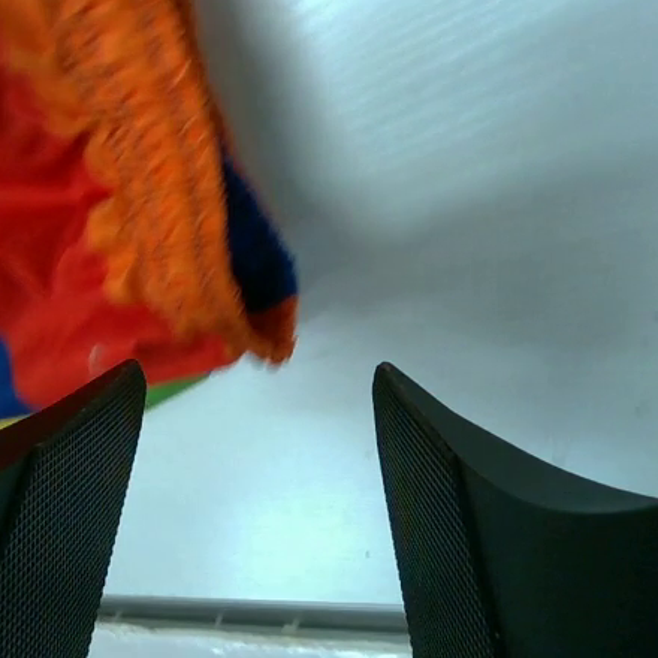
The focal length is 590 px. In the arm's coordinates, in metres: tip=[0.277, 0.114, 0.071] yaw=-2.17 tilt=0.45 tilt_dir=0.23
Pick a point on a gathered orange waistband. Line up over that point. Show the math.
Gathered orange waistband: at (139, 165)
Spot straight below the gripper: (291, 317)
Gap right in the image ≈ -0.034 m
Gap up in the image ≈ 0.047 m
Image right, in the arm's axes = (cos(yaw), sin(yaw)) = (cos(-2.17), sin(-2.17)) = (-0.564, -0.826)
Image up, in the arm's axes = (-sin(yaw), cos(yaw)) = (0.826, -0.564)
Move = gap right × image right + gap up × image up = -0.034 × (-0.564, -0.826) + 0.047 × (0.826, -0.564) = (0.058, 0.002) m
Target = tip + move = (0.277, 0.114) + (0.058, 0.002) = (0.335, 0.116) m
Length of the move = √(0.058² + 0.002²) = 0.058 m
Lined up to begin with (within 0.02 m)? 0.058 ≥ 0.02, so no
